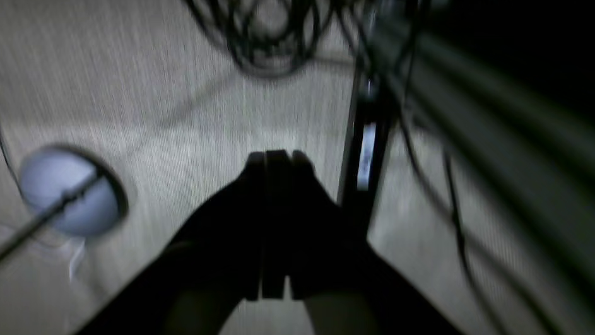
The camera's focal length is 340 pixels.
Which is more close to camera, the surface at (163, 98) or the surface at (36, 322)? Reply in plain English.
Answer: I'd say the surface at (163, 98).
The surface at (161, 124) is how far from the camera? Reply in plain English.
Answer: I'd estimate 15 inches.
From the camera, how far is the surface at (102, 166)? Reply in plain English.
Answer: Roughly 16 inches from the viewpoint.
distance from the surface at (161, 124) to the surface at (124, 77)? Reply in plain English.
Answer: Straight line: 2 inches.
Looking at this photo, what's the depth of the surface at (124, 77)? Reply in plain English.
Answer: 14 inches or so.
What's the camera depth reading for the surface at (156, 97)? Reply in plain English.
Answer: Its depth is about 15 inches.
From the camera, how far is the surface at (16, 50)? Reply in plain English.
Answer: Close to 14 inches.
